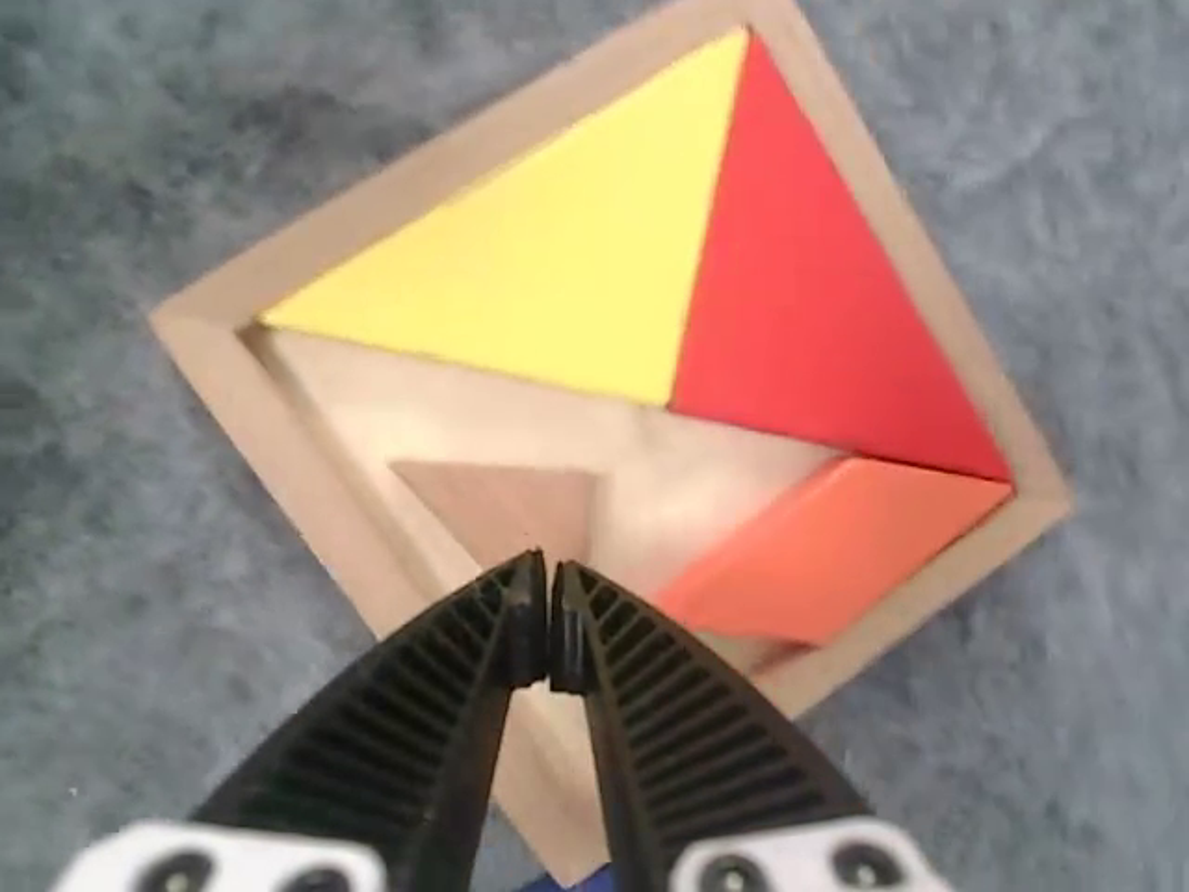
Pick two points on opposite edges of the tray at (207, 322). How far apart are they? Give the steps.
Physical span ≈ 12.5 cm
Opposite edges: (342, 589), (929, 242)
Span in the image = √((929 - 342)² + (589 - 242)²) = 682 px
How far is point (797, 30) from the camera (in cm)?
15.3
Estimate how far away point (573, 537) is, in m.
0.152
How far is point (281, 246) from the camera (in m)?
0.138
